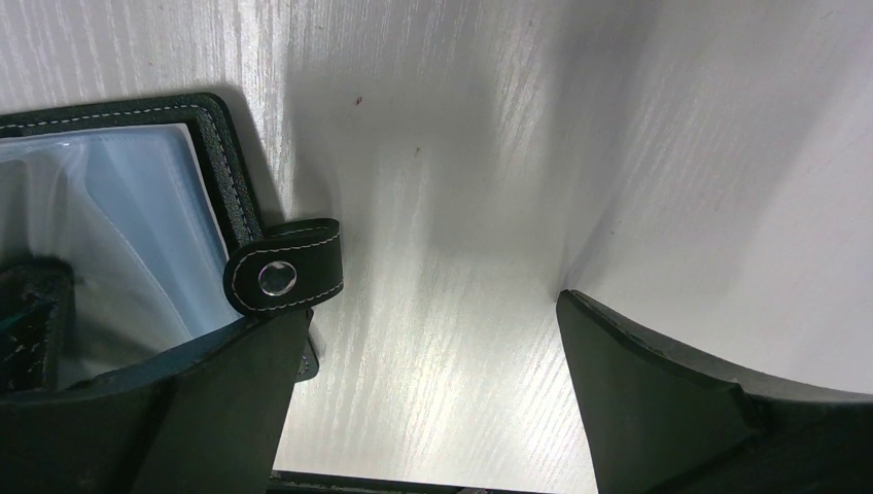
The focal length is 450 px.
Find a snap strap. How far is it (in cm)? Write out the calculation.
Pixel: (283, 270)
Edge pixels: (223, 277), (341, 258)
Apparent size = sqrt((341 - 223)^2 + (277 - 258)^2) = 120 px
Physical size: about 3.2 cm
Depth = focal length * physical size / apparent size = 450 * 3.2 / 120 = 12.0 cm
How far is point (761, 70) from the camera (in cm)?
11.6
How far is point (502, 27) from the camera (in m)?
0.109
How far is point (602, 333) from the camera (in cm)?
11.0
